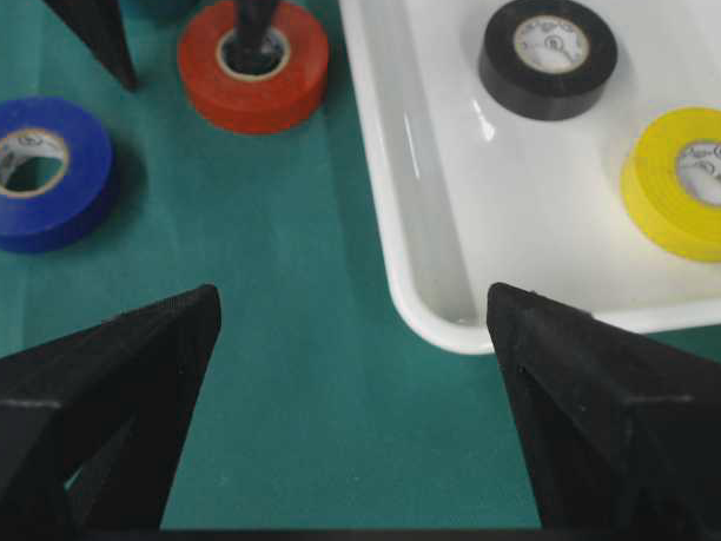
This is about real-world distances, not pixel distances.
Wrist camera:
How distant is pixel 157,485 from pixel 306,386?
193 millimetres
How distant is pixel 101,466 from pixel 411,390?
207 millimetres
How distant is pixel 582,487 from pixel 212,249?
249 millimetres
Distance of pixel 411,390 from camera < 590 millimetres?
yes
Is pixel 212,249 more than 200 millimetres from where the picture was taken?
yes
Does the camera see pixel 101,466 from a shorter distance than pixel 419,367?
yes
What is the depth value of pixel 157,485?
124 millimetres
